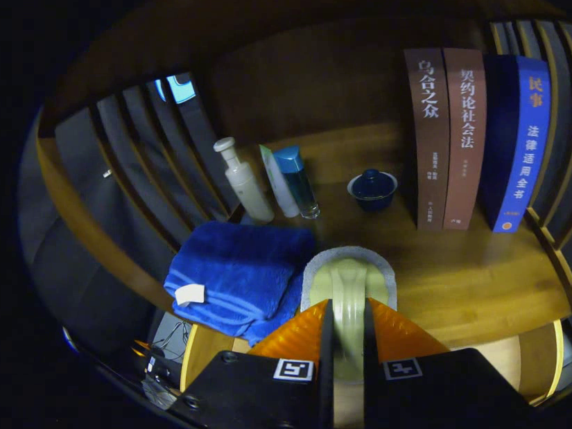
Q1. Find the depth of the folded blue towel near (234, 274).
A1. It's about 26 cm away.

Q2. Depth estimate for the point at (403, 61), please.
A2. Its depth is about 23 cm.

Q3. Calculate the distance from the folded blue towel near (234, 274) to the point at (261, 319).
A3. Somewhere around 7 cm.

Q4. Any idea how far the point at (403, 61) is from the point at (410, 120)?
A4. Straight line: 12 cm.

Q5. Tell me how far into the scene the point at (504, 268) sits, measured from the camera.
A5. Its depth is about 17 cm.

Q6. I'd like to know which is nearer the camera: the point at (473, 152) or the point at (261, 319).
A6. The point at (473, 152) is closer.

Q7. The point at (410, 120) closer than 17 cm to the lens?
A7. nope

Q8. From where this photo was taken, how far away is the point at (254, 310)?
A8. Depth: 21 cm.

